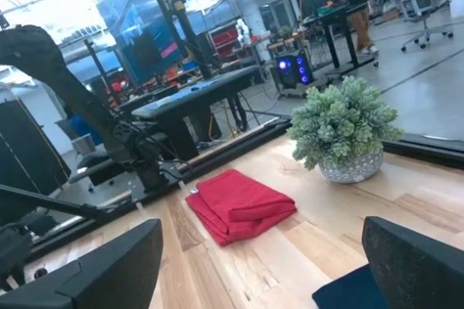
What distance along the pointing axis separates the jaws from the bushy green plant at x=340, y=130, in mm? -> Around 300mm forward.
What distance along the pointing axis separates the jaws from the red cloth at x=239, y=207, in mm? -> Around 325mm forward.
Q: lateral offset of the bushy green plant at x=340, y=130 from the end effector's fingertips. (in mm) -> Should be 125mm to the right.
